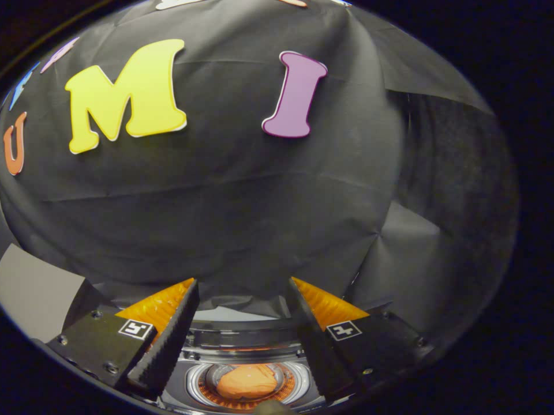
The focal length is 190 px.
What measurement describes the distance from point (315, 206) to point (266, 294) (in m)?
0.48

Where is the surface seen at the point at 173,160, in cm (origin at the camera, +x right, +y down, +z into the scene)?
(-23.7, -13.0, 37.6)

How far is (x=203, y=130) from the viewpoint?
360mm

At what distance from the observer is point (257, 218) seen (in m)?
0.54

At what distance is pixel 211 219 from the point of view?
50.1 centimetres

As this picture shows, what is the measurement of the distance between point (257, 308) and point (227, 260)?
308 millimetres

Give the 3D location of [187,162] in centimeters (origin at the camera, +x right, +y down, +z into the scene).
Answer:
(-20.8, -12.3, 39.1)

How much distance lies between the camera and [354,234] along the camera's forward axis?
22.02 inches

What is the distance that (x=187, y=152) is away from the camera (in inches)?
14.83

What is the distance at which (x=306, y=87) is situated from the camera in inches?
14.01

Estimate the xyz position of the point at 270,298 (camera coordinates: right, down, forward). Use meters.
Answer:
(-0.014, 0.445, 0.703)

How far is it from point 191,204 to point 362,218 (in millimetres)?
497

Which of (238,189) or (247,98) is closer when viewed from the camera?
(247,98)

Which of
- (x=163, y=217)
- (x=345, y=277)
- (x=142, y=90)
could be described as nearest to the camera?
(x=142, y=90)

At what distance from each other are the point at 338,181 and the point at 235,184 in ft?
0.92

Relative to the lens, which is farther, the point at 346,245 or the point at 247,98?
the point at 346,245

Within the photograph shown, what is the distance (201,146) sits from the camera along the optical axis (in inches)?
14.96

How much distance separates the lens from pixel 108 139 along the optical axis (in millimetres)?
275

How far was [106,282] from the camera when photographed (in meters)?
0.52

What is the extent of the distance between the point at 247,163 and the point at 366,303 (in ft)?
2.29

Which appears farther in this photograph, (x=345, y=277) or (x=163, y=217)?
(x=345, y=277)

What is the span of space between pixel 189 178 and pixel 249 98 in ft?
0.87

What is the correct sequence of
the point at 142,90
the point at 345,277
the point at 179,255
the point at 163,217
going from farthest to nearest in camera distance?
1. the point at 345,277
2. the point at 179,255
3. the point at 163,217
4. the point at 142,90
